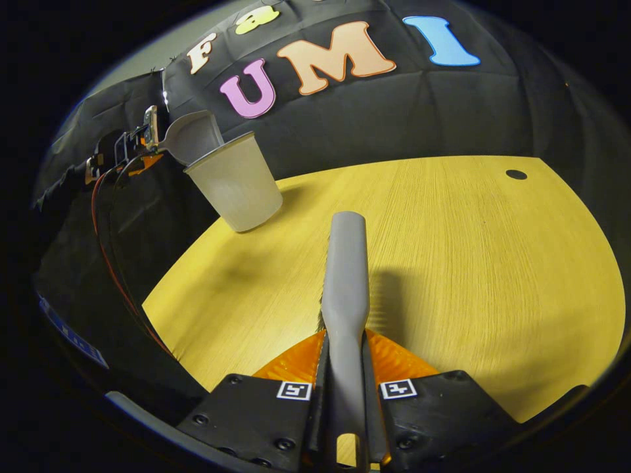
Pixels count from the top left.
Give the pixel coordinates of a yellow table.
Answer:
449,262
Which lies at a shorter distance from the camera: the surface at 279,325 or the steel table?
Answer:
No steel table in this image.
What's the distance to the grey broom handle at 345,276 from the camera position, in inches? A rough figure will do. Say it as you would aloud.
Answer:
Five inches.
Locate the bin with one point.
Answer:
238,184
